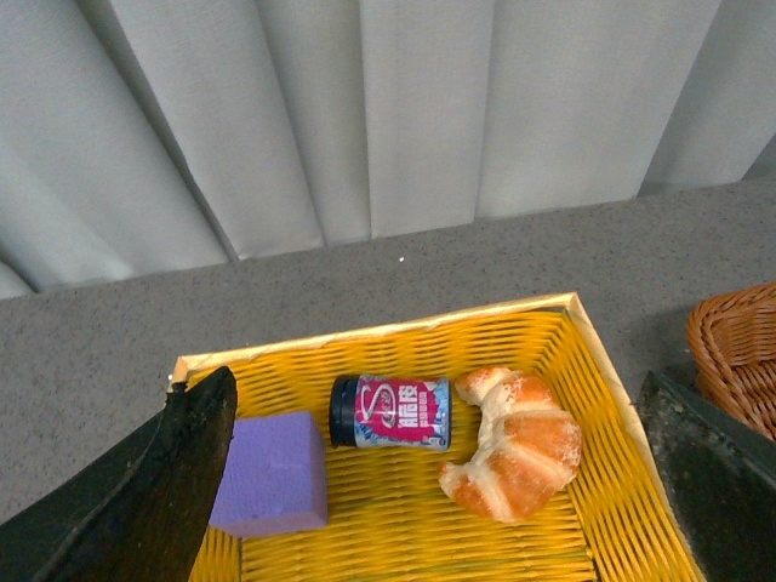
Up or down, and how much, to bring the fingers in line with the yellow tray-like basket at [608, 528] in the wrist camera picture? -> Moving 19.5cm down aligns it.
how far till the fingertips are even with the brown basket at [731, 326] -> Something like 19.8cm.
Gripper needs to go left or right to reach the brown basket at [731, 326]? -> Pretty sure it's right.
Would moving the gripper 5cm in its pointing direction leave it still before the yellow tray-like basket at [608, 528]? Write 1 for yes and 0 for no. -> 1
How much left-right adjustment before the fingers are lined up with the yellow tray-like basket at [608, 528]? -> Just about 12.1cm right.
